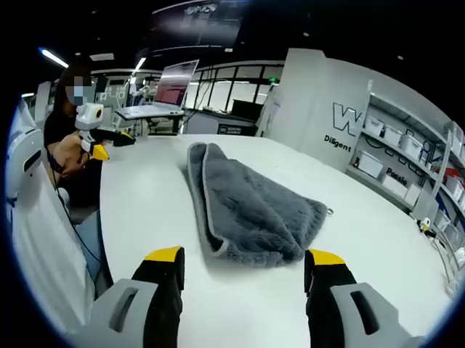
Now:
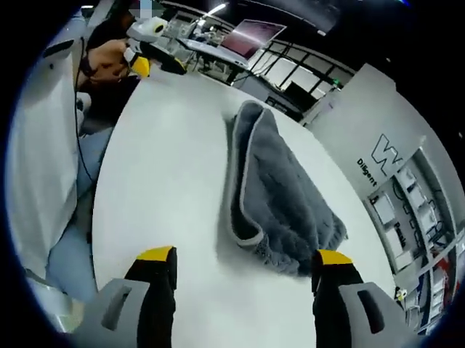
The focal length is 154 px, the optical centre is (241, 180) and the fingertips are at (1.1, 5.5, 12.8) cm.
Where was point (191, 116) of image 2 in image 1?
[154, 178]
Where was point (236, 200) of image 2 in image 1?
[207, 228]
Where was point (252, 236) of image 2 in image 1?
[222, 247]
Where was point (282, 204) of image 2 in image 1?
[245, 216]
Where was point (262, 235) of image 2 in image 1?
[226, 243]
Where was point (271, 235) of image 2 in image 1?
[244, 241]
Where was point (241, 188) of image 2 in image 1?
[208, 218]
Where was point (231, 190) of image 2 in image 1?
[201, 222]
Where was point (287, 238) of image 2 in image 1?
[260, 238]
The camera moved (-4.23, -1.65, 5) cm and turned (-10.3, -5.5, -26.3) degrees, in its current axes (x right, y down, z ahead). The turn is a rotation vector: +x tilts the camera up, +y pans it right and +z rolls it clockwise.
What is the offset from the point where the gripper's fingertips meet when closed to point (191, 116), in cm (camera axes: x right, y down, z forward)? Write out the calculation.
Match in image 1: (154, 178)
Lens distortion: too large to triangulate
Depth by eye ≈ 28.0 cm
Right of the camera ≈ -10.0 cm
Down from the camera ≈ -13.0 cm
From the fingertips = (right, down, depth) − fingertips = (-10.0, -13.0, 28.0) − (1.1, 5.5, 12.8) = (-11.1, -18.5, 15.2) cm
Between the fingers? no
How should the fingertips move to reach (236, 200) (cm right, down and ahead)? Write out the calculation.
Match in image 1: (207, 228)
Lens distortion: too large to triangulate
Depth by eye ≈ 19.3 cm
Right of the camera = (x − centre x) × depth ÷ focal length = (236 − 241) × 19.3 ÷ 154 = -0.6 cm
Down from the camera = (y − centre y) × depth ÷ focal length = (200 − 180) × 19.3 ÷ 154 = 2.5 cm
From the fingertips = (right, down, depth) − fingertips = (-0.6, 2.5, 19.3) − (1.1, 5.5, 12.8) = (-1.7, -3.0, 6.5) cm
Between the fingers? no
